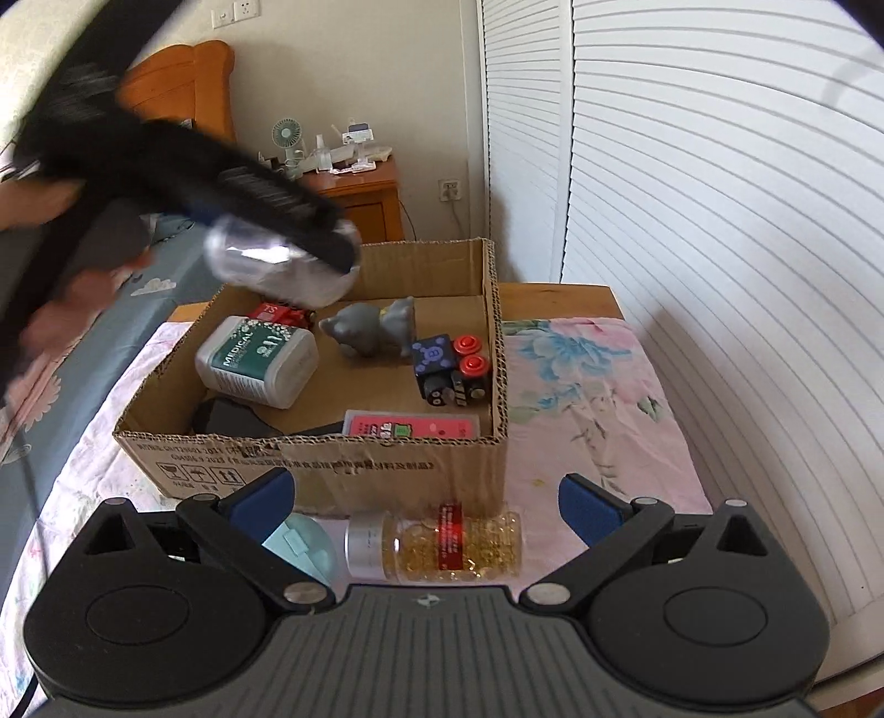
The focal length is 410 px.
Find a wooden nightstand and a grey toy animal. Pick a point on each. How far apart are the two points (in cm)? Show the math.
Wooden nightstand: at (369, 195), depth ~ 103.5 cm
Grey toy animal: at (360, 327), depth ~ 31.6 cm
Difference across the image ~ 46.7 cm
Depth difference = 103.5 - 31.6 = 71.9 cm
Total distance = sqrt(difference across the image**2 + depth difference**2) = sqrt(46.7**2 + 71.9**2) = 85.7 cm
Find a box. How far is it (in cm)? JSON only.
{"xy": [345, 474], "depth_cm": 21.1}
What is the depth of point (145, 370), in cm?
39.0
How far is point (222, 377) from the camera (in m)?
0.286
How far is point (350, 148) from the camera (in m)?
1.168
